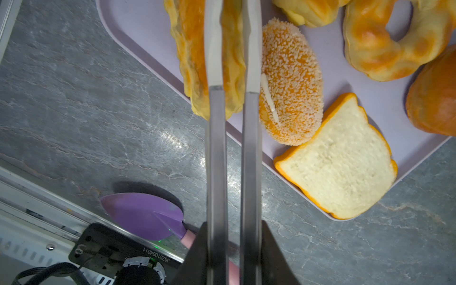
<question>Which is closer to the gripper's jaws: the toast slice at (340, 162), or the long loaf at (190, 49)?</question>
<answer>the long loaf</answer>
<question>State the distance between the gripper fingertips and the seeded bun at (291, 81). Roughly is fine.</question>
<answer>11 cm</answer>
